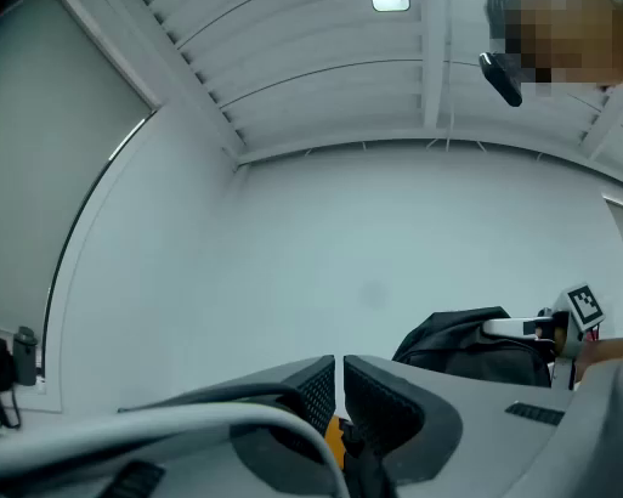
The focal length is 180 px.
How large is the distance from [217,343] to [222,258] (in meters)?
0.693

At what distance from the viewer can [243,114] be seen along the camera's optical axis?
1.561 m

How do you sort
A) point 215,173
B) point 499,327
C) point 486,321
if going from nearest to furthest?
1. point 499,327
2. point 486,321
3. point 215,173

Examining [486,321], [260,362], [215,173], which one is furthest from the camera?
[215,173]

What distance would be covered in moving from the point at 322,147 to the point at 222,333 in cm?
192.5

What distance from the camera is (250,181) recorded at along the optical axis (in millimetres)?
1905

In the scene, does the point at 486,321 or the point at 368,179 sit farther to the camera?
the point at 368,179

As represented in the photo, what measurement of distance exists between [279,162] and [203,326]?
1718 millimetres

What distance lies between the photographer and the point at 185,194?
1380 millimetres

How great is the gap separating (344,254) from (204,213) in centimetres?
131.3

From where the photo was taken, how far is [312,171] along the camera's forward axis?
167.0cm

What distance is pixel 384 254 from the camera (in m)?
1.104

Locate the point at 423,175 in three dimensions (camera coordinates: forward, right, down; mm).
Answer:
(1291, 890, -622)

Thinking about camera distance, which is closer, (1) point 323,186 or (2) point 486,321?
(2) point 486,321

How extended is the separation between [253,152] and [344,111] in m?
0.965

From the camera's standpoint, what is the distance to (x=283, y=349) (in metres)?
1.025

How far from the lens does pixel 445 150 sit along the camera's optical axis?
134.7 centimetres

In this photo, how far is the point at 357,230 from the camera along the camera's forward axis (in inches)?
48.99

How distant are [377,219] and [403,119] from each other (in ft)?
3.396

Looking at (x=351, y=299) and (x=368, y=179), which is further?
(x=368, y=179)

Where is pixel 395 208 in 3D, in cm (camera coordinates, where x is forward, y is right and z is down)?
(123.2, 59.8, -30.5)

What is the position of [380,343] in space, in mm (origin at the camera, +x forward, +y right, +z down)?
(871, 371, 513)

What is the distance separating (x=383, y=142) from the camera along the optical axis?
5.255 ft
